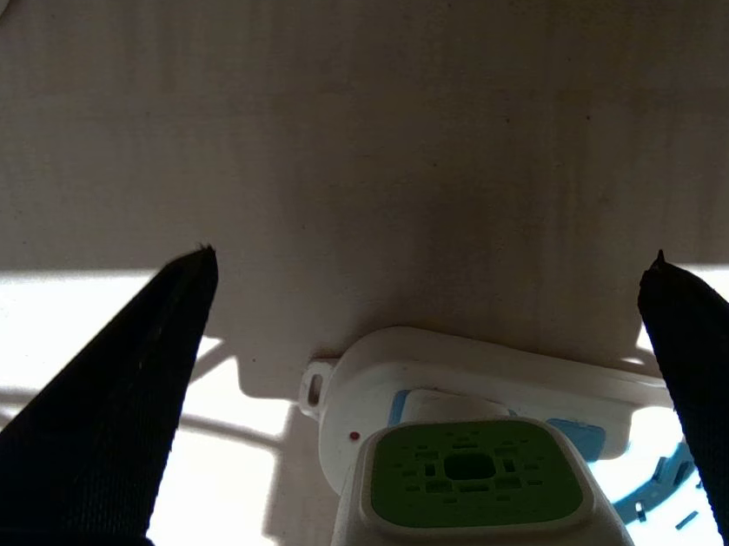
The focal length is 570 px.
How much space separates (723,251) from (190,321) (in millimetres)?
151

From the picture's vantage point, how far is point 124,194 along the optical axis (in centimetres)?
17.4

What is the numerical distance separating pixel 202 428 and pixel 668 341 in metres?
0.157

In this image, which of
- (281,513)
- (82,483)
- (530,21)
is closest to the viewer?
(82,483)

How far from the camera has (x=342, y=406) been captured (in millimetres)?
168

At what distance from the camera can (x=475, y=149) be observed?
0.162 meters

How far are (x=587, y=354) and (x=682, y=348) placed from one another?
0.086 metres

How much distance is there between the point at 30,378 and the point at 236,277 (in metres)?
0.084

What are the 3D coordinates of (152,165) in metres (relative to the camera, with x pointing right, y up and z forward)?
(-0.063, 0.032, 0.171)

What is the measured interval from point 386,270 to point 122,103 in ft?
0.296

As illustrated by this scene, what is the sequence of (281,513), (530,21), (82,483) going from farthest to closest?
(281,513) > (530,21) > (82,483)

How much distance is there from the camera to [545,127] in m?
0.161

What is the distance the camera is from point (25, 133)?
6.66 inches

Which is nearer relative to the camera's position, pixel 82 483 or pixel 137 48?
pixel 82 483

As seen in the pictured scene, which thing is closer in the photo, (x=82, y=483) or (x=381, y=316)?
(x=82, y=483)

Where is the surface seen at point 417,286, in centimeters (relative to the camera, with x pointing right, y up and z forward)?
(1.6, -0.4, 17.6)

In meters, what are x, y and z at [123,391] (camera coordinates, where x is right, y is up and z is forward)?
(-0.033, -0.016, 0.079)

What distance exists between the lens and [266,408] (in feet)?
0.646

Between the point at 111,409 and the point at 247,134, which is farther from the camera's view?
the point at 247,134

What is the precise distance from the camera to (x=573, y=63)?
154mm

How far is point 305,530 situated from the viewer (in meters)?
0.209

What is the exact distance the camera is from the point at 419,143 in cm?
16.3

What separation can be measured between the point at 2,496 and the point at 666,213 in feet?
0.553
